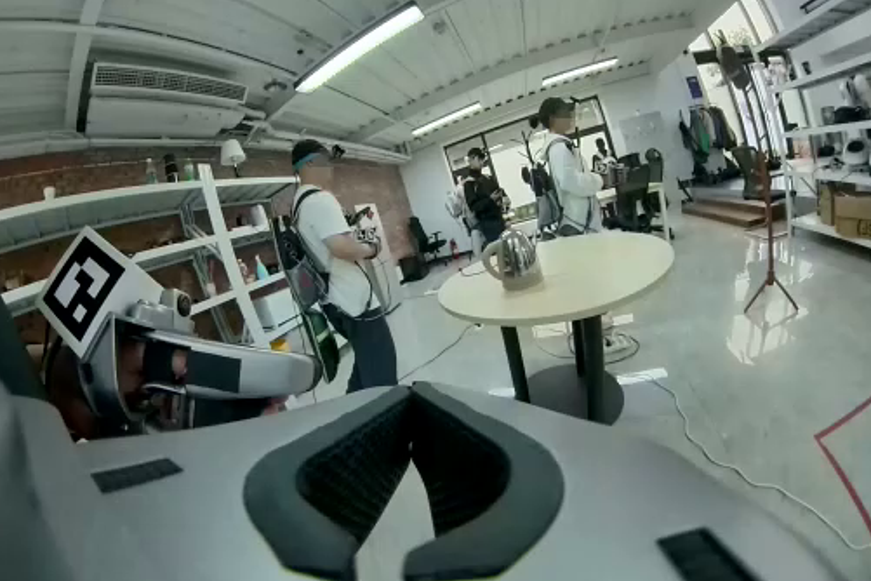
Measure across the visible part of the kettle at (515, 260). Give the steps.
Actual size ≈ 17.3 cm
Edge pixels: (499, 277), (532, 244)
Size in pixels = √((532 − 499)² + (277 − 244)²) = 47 px
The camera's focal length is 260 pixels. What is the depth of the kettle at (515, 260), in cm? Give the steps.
Distance = focal length × actual size / size in pixels = 260 × 17.3 / 47 = 95.7 cm
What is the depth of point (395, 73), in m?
2.88
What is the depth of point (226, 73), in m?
1.80
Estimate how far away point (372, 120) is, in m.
4.16
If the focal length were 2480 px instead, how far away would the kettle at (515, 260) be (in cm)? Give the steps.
Distance = focal length × actual size / size in pixels = 2480 × 17.3 / 47 = 912.9 cm
